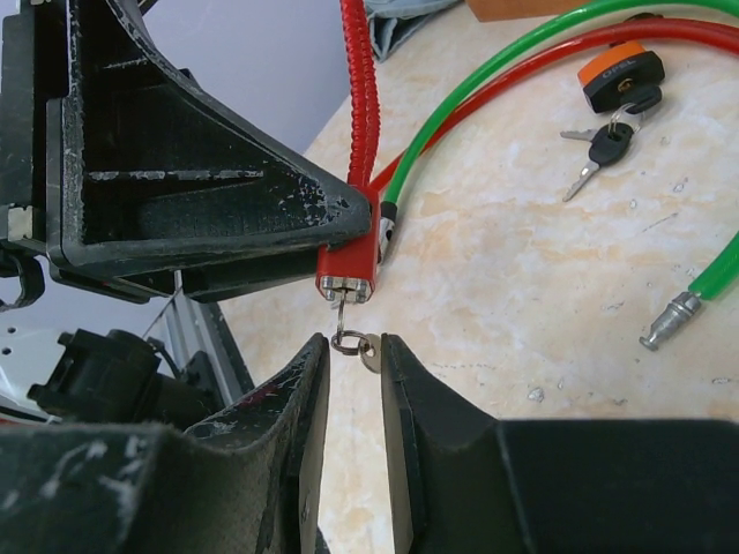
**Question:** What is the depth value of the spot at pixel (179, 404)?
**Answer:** 435 millimetres

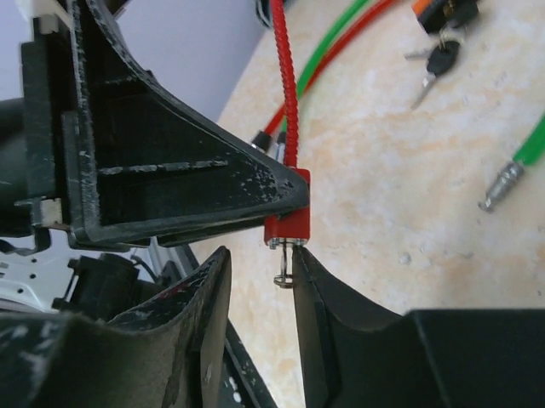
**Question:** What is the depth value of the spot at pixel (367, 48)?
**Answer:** 371 millimetres

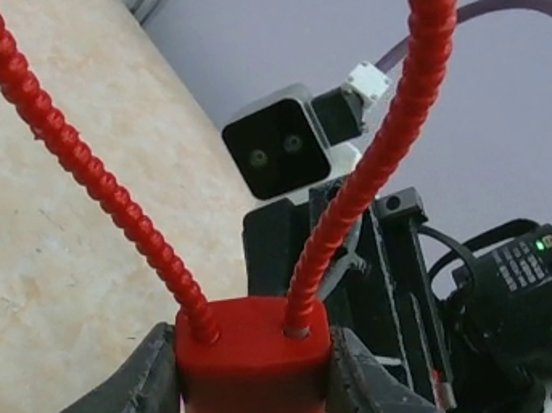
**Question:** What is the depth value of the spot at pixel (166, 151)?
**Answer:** 691 millimetres

